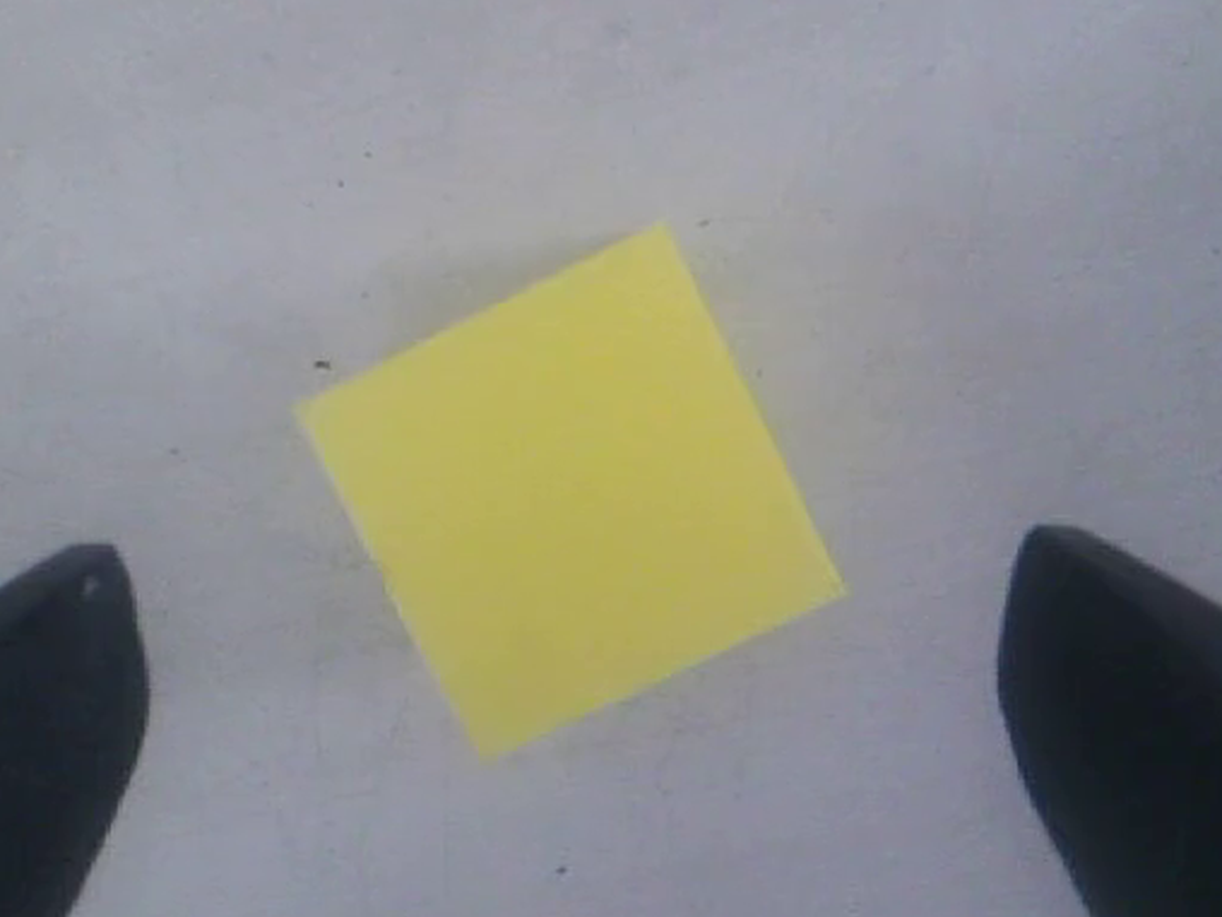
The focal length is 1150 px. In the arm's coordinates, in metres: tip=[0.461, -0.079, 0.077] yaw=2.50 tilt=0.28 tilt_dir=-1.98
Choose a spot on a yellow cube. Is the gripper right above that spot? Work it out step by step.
Yellow cube: pixel (571, 484)
Going straight down, the gripper lands at: (569, 574)
Gap right in the image ≈ 0.000 m
Gap up in the image ≈ 0.014 m
Image right, in the arm's axes = (cos(yaw), sin(yaw)) = (cos(2.50), sin(2.50)) = (-0.801, 0.598)
Image up, in the arm's axes = (-sin(yaw), cos(yaw)) = (-0.598, -0.801)
Move = gap right × image right + gap up × image up = 0.000 × (-0.801, 0.598) + 0.014 × (-0.598, -0.801) = (-0.008, -0.011) m
Goal = tip + move = (0.461, -0.079) + (-0.008, -0.011) = (0.453, -0.090) m
Length of the move = √((-0.008)² + (-0.011)²) = 0.014 m
Lined up (within 0.02 m)? 0.014 < 0.02, so yes
